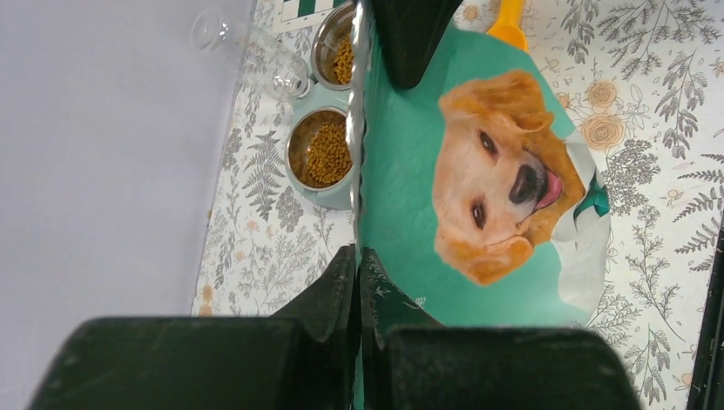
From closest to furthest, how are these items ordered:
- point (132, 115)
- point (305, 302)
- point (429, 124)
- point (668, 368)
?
1. point (305, 302)
2. point (429, 124)
3. point (668, 368)
4. point (132, 115)

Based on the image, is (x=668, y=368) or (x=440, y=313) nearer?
(x=440, y=313)

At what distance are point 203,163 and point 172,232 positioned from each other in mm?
139

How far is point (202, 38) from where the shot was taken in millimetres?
419

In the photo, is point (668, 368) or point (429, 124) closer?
point (429, 124)

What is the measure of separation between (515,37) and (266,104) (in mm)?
421

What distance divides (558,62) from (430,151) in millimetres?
364

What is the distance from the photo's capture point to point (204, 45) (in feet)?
1.366

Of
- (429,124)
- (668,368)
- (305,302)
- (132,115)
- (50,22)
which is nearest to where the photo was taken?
(305,302)

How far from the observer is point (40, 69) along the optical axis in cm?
47.8

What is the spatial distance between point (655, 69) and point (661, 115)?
50 mm

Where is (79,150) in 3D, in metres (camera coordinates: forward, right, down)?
(0.526, -0.400, -0.078)

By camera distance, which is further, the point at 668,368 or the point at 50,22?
the point at 50,22

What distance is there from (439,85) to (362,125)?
0.185 feet

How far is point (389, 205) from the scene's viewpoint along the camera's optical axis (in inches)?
6.08

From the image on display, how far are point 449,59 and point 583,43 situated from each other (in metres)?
0.353

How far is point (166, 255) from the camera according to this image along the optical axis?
0.658 meters

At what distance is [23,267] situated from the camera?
1.605 ft

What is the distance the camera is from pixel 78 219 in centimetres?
53.6

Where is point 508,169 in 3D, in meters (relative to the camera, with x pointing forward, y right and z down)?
(0.187, 0.073, -0.018)

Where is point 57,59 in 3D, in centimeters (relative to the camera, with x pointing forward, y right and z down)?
(49.2, -40.1, -19.2)

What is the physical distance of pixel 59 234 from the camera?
0.519 metres

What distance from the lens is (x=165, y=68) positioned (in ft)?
2.014
